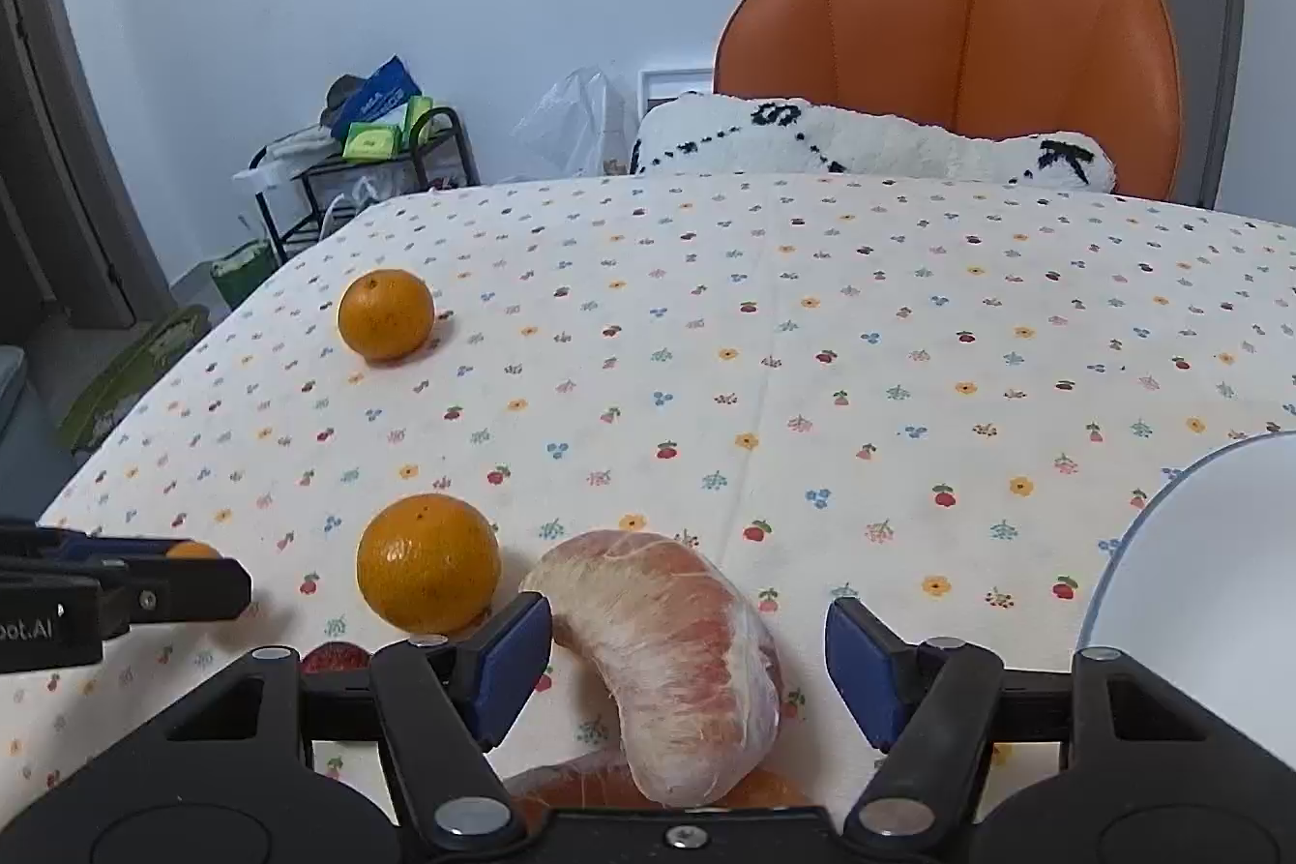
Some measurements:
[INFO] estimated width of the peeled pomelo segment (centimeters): 3.7
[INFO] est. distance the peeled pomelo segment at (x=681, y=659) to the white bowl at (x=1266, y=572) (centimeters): 15.4
